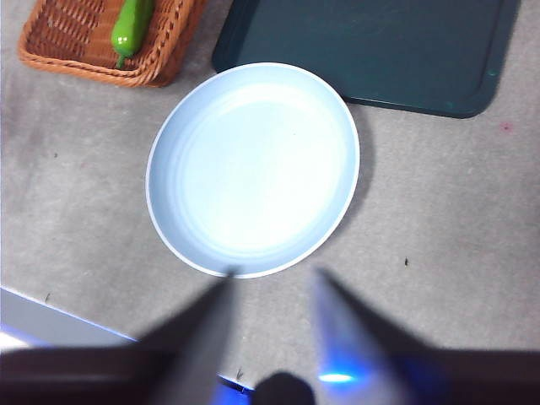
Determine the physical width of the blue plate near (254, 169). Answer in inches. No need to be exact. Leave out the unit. 8
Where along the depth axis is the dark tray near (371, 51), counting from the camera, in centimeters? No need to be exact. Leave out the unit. 35
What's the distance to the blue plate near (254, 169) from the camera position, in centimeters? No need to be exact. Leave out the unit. 36
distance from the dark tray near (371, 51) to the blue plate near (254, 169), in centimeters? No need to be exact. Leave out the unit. 15
